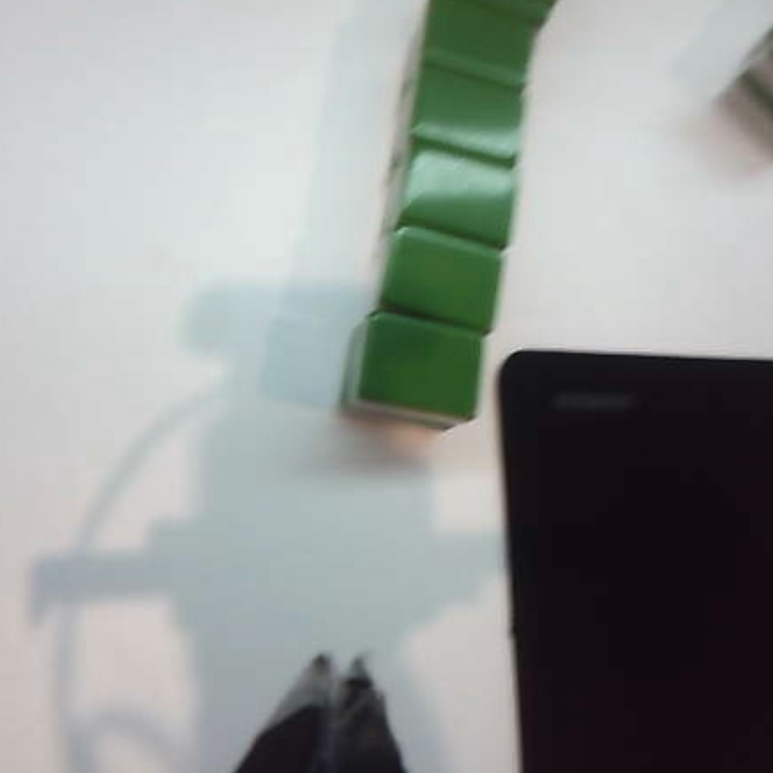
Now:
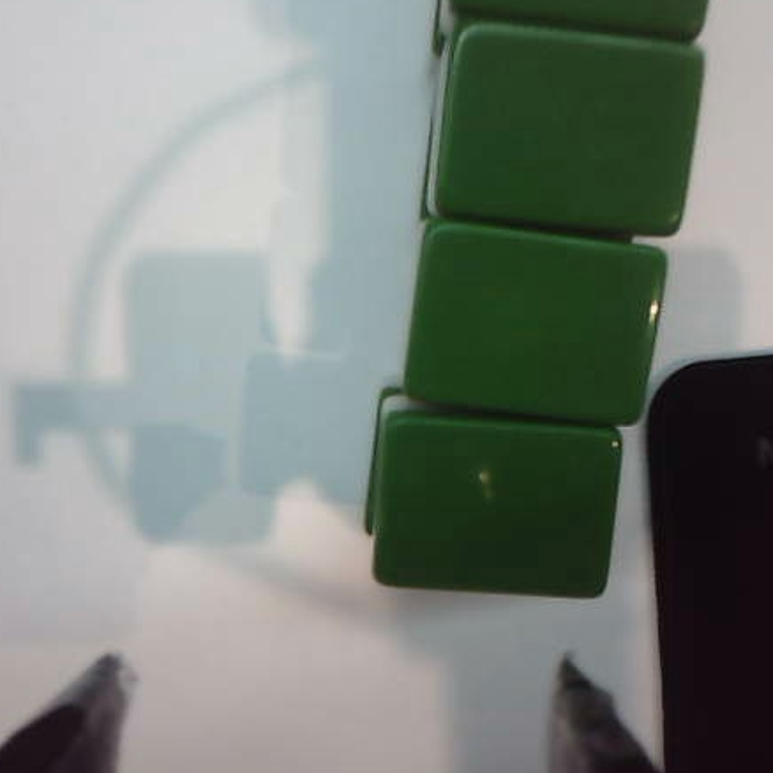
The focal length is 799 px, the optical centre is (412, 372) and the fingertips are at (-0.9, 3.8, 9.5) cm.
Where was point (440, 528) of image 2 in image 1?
[393, 371]
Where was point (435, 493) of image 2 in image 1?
[391, 351]
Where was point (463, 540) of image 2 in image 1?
[404, 379]
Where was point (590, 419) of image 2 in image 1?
[467, 324]
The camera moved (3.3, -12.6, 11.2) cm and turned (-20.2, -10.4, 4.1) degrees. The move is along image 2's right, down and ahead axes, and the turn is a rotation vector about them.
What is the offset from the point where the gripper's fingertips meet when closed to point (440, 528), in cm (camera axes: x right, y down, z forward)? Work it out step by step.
In image 1: (393, 371)
Lens distortion: small
Without the rotation = (393, 371) rotated by (20.2, 10.4, -4.1) degrees = (533, 70)
Disparity in y = 70 − 528 = -458 px
Pixels from centre = 70 − 372 = -302 px
Depth = (focal length × move down − pixels from centre × move ahead) / disparity = (799 × (-12.6) − (-302) × 11.2) / (-458) = (-10067.4 − (-3382.4)) / (-458) = -6685 / (-458) = 14.6 cm
Right of the camera = (x − centre x) × depth / focal length = (440 − 412) × 14.6 / 799 = 0.5 cm
Down from the camera = (y − centre y) × depth / focal length = (528 − 372) × 14.6 / 799 = 2.9 cm
From the fingertips = (right, down, depth) − fingertips = (0.5, 2.9, 14.6) − (-0.9, 3.8, 9.5) = (1.4, -0.9, 5.1) cm
Would closing now pinch that exact spot? no
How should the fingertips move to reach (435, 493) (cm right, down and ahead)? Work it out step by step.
In image 1: (391, 351)
Lens distortion: small
Without the rotation = (391, 351) rotated by (20.2, 10.4, -4.1) degrees = (530, 47)
Disparity in y = 47 − 493 = -446 px
Pixels from centre = 47 − 372 = -325 px
Depth = (focal length × move down − pixels from centre × move ahead) / disparity = (799 × (-12.6) − (-325) × 11.2) / (-446) = (-10067.4 − (-3640)) / (-446) = -6427.4 / (-446) = 14.4 cm
Right of the camera = (x − centre x) × depth / focal length = (435 − 412) × 14.4 / 799 = 0.4 cm
Down from the camera = (y − centre y) × depth / focal length = (493 − 372) × 14.4 / 799 = 2.2 cm
From the fingertips = (right, down, depth) − fingertips = (0.4, 2.2, 14.4) − (-0.9, 3.8, 9.5) = (1.3, -1.6, 4.9) cm
Would closing now pinch that exact spot? no
